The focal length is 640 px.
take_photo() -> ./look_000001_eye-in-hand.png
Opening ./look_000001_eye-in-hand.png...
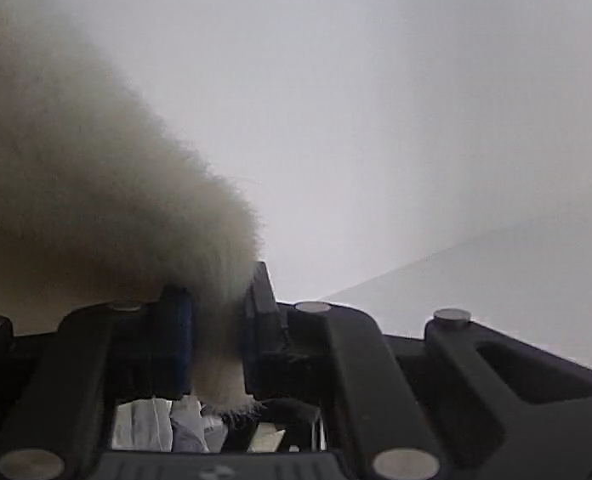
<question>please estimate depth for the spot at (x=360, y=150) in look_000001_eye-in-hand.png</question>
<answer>around 171 centimeters</answer>
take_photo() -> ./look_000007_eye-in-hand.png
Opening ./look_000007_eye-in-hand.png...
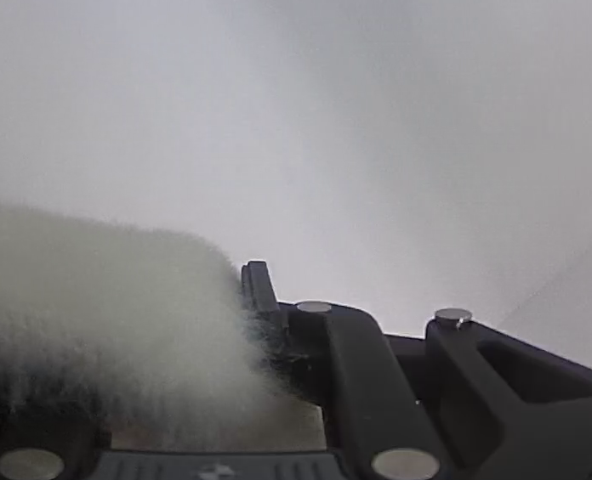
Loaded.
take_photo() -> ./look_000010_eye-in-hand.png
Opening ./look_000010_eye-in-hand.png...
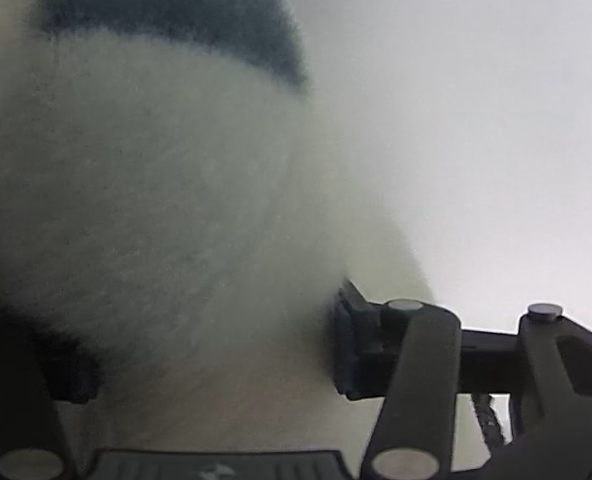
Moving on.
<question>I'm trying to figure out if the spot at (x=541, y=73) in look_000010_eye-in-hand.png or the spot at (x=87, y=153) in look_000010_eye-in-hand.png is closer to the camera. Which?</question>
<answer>the spot at (x=87, y=153) in look_000010_eye-in-hand.png</answer>
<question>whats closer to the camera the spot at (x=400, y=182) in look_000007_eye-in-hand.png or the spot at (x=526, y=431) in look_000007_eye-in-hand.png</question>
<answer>the spot at (x=526, y=431) in look_000007_eye-in-hand.png</answer>
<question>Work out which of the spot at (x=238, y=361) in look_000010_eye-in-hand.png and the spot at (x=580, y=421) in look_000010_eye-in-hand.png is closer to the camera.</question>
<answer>the spot at (x=580, y=421) in look_000010_eye-in-hand.png</answer>
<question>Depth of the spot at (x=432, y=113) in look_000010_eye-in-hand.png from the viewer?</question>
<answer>around 132 centimeters</answer>
